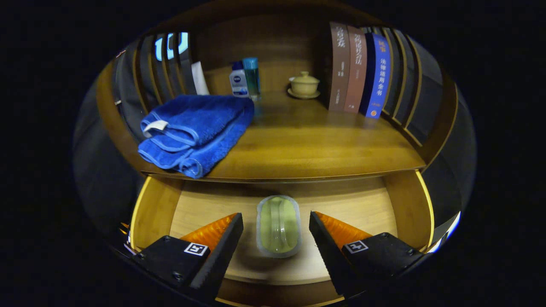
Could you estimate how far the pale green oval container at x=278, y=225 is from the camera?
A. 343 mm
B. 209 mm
B
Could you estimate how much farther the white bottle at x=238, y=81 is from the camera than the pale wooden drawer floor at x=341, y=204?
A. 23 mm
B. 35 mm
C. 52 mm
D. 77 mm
D
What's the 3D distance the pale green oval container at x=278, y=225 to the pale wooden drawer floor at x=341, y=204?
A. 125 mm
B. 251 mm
A
